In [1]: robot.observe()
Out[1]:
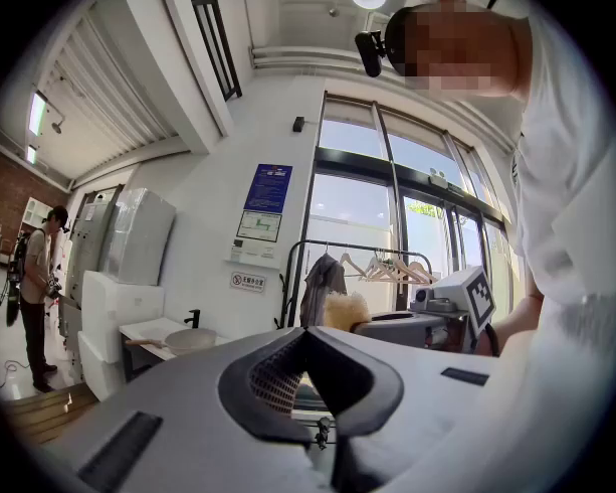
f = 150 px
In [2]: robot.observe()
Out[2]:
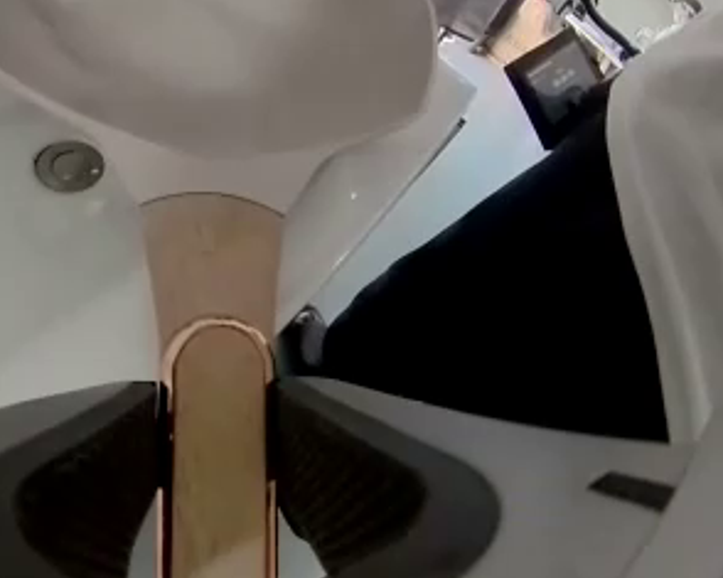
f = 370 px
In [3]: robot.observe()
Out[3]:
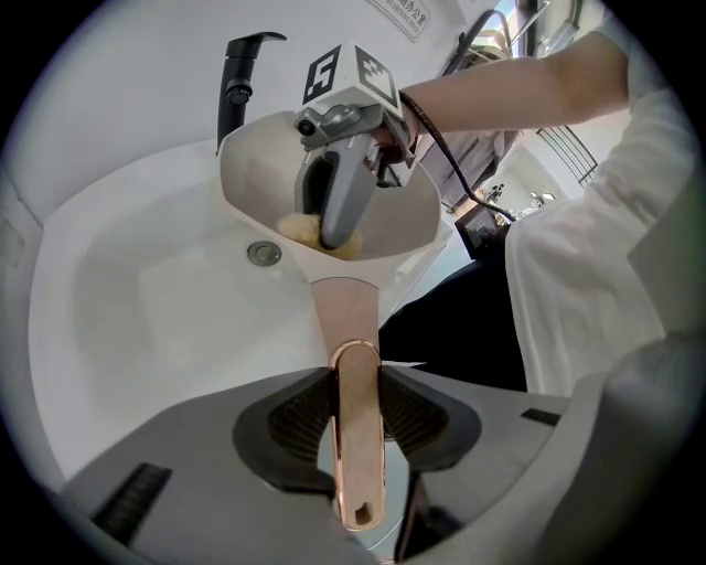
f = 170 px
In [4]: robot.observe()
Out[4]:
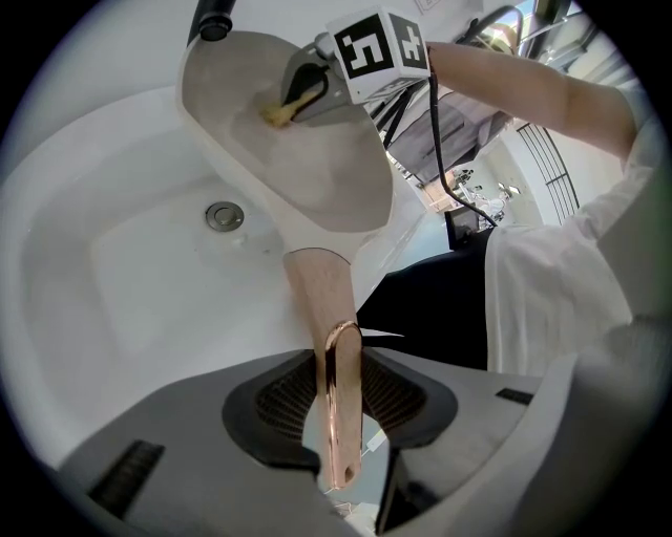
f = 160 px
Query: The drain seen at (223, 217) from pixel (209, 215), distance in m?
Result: roughly 0.02m
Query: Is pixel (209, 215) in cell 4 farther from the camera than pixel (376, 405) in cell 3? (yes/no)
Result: yes
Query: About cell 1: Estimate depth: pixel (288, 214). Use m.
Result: roughly 1.10m
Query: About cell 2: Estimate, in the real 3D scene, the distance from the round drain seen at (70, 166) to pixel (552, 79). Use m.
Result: roughly 0.42m
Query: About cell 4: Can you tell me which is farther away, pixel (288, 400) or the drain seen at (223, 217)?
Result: the drain seen at (223, 217)
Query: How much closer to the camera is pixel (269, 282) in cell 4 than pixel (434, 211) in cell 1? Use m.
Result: 1.42m
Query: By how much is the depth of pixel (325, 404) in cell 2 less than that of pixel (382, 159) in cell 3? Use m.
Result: 0.06m
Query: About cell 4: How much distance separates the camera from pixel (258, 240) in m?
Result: roughly 0.21m
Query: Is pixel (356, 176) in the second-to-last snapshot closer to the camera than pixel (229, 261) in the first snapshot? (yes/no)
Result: yes
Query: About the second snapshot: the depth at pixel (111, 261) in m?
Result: roughly 0.20m
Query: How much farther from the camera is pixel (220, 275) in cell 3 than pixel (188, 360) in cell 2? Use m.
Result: 0.11m
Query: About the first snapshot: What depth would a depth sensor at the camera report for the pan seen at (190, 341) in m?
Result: roughly 0.65m
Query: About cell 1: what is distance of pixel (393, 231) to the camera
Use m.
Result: roughly 1.47m
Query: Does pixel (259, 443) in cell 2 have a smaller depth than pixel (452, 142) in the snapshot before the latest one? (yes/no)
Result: yes
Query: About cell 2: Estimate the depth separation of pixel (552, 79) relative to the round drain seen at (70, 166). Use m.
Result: roughly 0.10m
